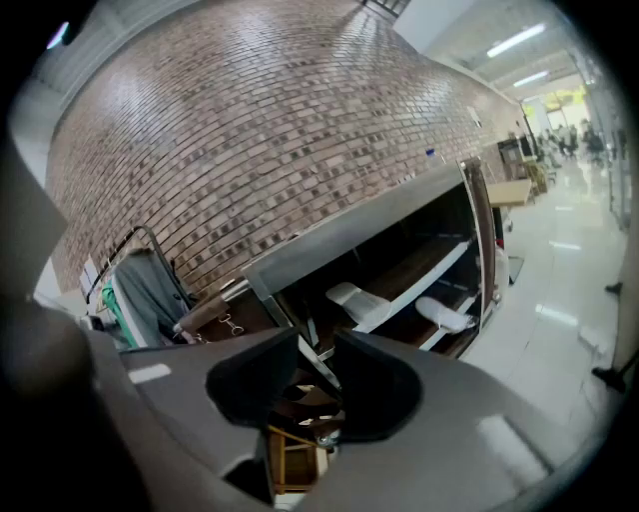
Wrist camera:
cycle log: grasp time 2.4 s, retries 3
### Judging from the image, how far is the slipper seen at (358, 299) from pixel (407, 143)? Report lengths in cm.
113 centimetres.

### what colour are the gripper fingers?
Black

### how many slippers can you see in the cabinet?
Two

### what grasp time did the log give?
2.4 s

### Depth reading at pixel (314, 150)? Report lengths in cm.
74 centimetres.

### Which is nearer to us in this shot, the slipper seen at (358, 299) or pixel (184, 222)?
The slipper seen at (358, 299).

### How far away does pixel (287, 175) sit from the point where this was shot? Report lengths in cm.
74 centimetres.

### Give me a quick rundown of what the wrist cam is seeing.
The gripper is in front of an open cabinet with footwear on its shelves, set against a brick wall. There's some fabric hanging or draped on the left, and a long, bright corridor with a shiny floor runs off to the right.

